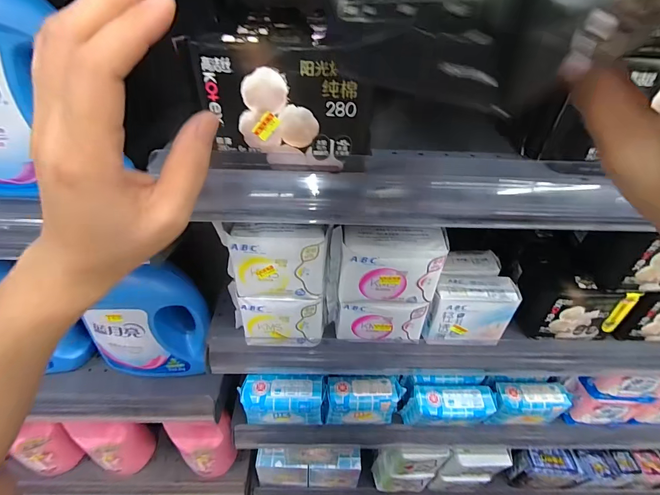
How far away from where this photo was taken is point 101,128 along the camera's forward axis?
135mm

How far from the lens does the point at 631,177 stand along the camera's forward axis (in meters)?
0.135

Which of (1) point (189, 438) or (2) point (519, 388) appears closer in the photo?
(2) point (519, 388)

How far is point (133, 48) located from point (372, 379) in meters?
0.534

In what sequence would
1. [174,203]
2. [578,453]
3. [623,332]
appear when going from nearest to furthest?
[174,203]
[623,332]
[578,453]

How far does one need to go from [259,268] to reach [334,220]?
0.093m

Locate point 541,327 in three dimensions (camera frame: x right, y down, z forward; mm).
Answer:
(272, 102, 430)

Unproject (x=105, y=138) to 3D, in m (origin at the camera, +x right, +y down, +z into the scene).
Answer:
(-0.092, -0.045, 0.137)

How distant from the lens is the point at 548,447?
2.460 feet

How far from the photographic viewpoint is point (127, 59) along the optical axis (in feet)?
0.433

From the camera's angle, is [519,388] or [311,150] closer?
[311,150]

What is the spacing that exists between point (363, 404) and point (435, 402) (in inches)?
4.40

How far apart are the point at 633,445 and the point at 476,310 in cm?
70.7

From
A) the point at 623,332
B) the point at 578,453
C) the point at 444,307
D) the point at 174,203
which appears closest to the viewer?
the point at 174,203

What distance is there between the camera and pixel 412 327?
16.12 inches

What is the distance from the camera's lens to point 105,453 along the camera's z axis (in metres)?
0.671

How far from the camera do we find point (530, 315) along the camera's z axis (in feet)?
1.428

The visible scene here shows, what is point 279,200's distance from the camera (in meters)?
0.354

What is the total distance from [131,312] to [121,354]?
0.095m

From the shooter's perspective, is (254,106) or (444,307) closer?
(254,106)

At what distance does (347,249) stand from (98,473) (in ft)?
2.746

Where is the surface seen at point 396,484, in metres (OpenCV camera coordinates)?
(0.145, 0.519, 0.735)

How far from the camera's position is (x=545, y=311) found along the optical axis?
410 mm
